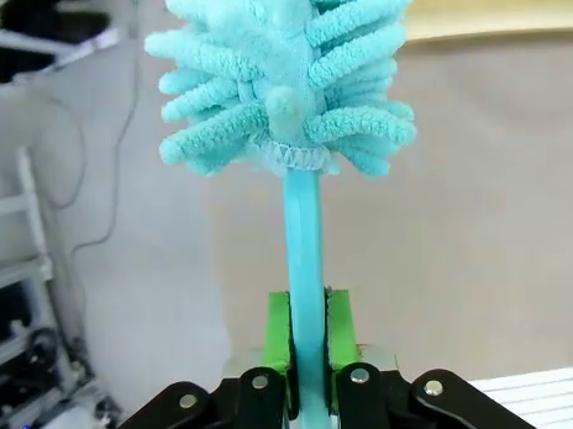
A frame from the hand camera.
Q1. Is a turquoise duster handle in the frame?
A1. Yes

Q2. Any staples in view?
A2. No

